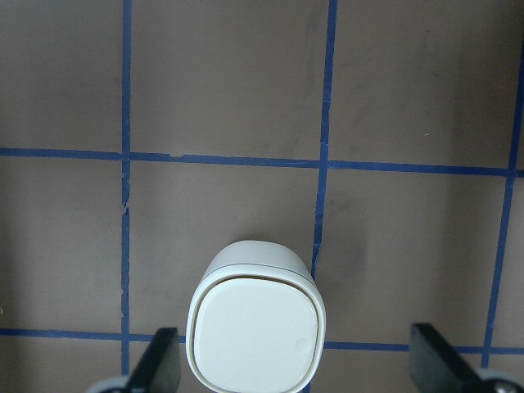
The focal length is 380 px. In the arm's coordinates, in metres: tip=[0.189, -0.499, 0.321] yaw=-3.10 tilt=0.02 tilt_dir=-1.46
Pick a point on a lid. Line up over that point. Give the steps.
Lid: pixel (255, 332)
Going straight down, the gripper lands at: (274, 225)
Gap right in the image ~ -0.022 m
Gap up in the image ~ -0.080 m
Image right, in the arm's axes = (cos(yaw), sin(yaw)) = (cos(-3.10), sin(-3.10)) = (-0.999, -0.042)
Image up, in the arm's axes = (-sin(yaw), cos(yaw)) = (0.042, -0.999)
Move = gap right * image right + gap up * image up = -0.022 * (-0.999, -0.042) + (-0.080) * (0.042, -0.999) = (0.019, 0.081) m
Goal = tip + move = (0.189, -0.499) + (0.019, 0.081) = (0.208, -0.418) m
Distance to move = sqrt(0.019**2 + 0.081**2) = 0.083 m
Lined up already (within 0.02 m)? 0.083 >= 0.02, so no
